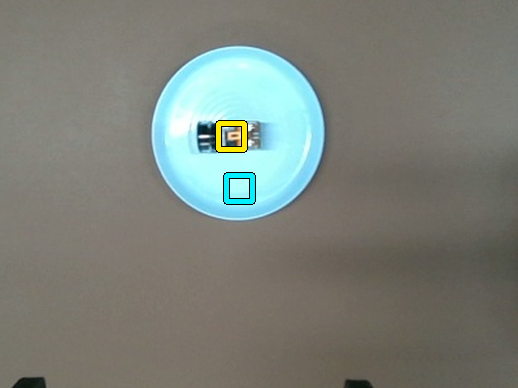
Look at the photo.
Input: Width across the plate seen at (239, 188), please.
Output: 189 millimetres
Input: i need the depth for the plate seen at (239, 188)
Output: 565 millimetres
